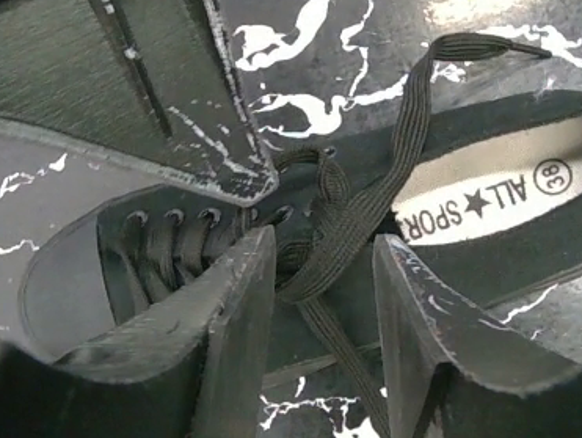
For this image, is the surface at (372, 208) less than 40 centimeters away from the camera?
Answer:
Yep
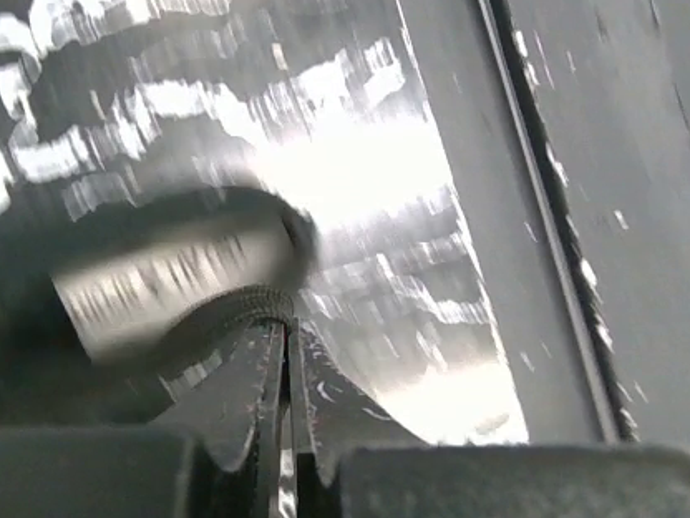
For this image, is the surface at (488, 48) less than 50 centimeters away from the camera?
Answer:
Yep
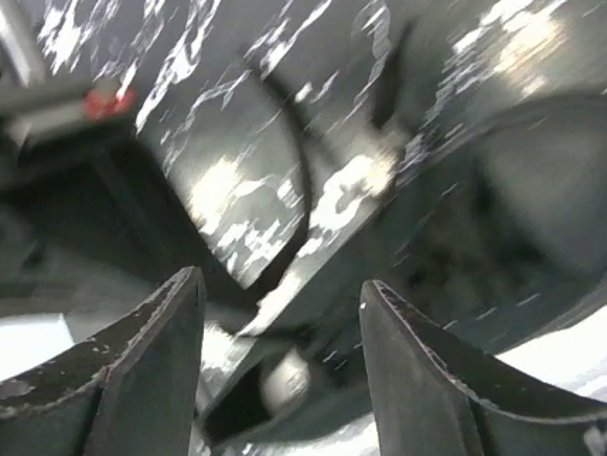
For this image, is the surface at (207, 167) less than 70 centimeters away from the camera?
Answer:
Yep
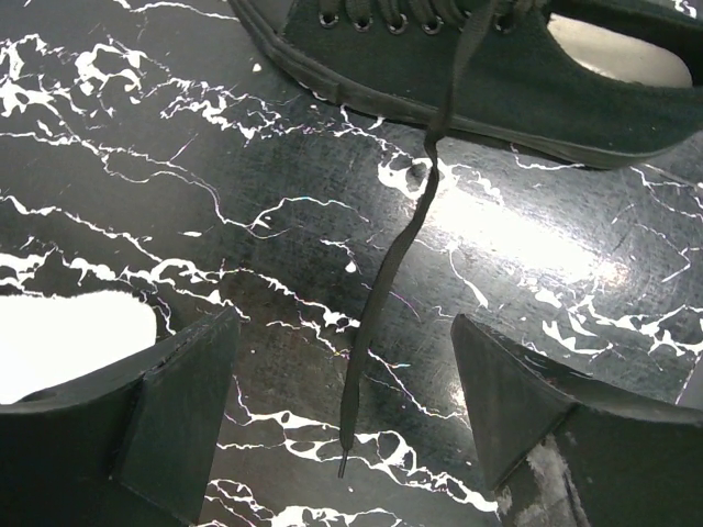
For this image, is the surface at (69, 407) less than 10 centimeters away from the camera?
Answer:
Yep
